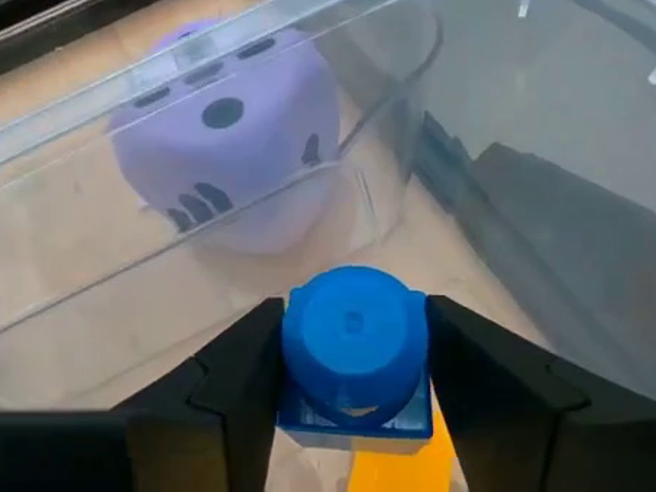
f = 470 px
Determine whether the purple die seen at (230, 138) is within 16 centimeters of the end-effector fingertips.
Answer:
Yes.
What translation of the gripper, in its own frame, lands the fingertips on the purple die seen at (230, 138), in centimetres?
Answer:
Using the gripper's own axes, the move from the fingertips to the purple die seen at (230, 138) is 3.8 centimeters left, 2.9 centimeters up and 7.2 centimeters forward.
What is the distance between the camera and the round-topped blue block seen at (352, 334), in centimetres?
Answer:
8.0 centimeters or so.
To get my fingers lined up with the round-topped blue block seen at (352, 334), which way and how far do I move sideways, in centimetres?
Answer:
0.3 centimeters left to line up with the round-topped blue block seen at (352, 334).
